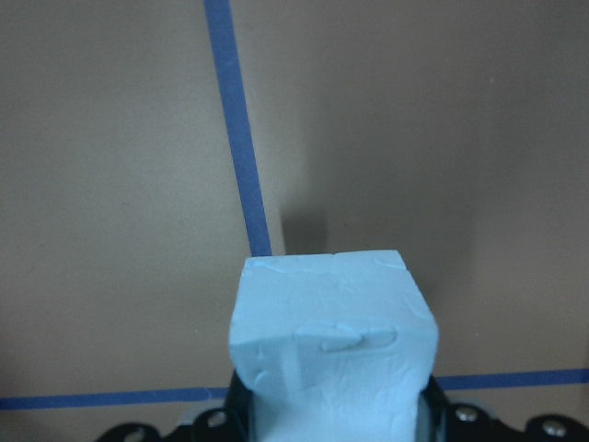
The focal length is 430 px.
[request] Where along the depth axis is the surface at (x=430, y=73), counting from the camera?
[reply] 6.6 inches
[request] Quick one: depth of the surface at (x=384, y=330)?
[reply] 4.5 inches
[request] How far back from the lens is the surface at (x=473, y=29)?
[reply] 6.3 inches
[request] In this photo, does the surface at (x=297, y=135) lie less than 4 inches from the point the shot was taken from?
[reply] no
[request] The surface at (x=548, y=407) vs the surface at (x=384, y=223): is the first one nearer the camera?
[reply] no
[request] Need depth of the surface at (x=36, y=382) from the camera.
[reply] 9.9 inches
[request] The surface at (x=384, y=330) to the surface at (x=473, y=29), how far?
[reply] 4.7 inches
